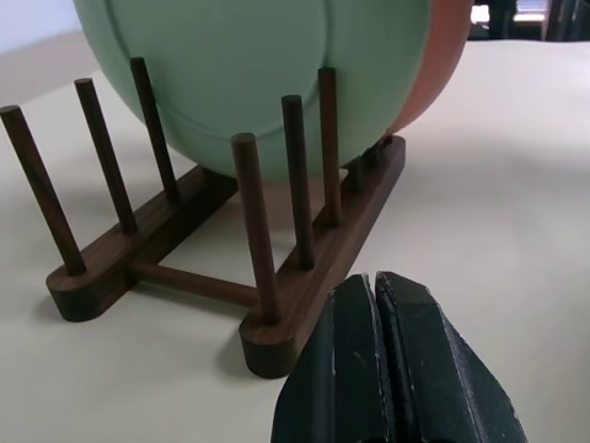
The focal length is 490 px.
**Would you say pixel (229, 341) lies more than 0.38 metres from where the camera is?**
no

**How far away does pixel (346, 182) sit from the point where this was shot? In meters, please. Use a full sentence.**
Relative to the camera, pixel (346, 182) sits at a depth of 0.294 metres.

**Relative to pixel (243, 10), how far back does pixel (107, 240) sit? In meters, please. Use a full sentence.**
The distance from the camera to pixel (107, 240) minus the distance to pixel (243, 10) comes out to 0.036 metres.

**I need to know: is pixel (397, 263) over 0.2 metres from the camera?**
yes

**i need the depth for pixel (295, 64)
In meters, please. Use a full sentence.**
From the viewpoint of this photo, pixel (295, 64) is 0.230 metres away.

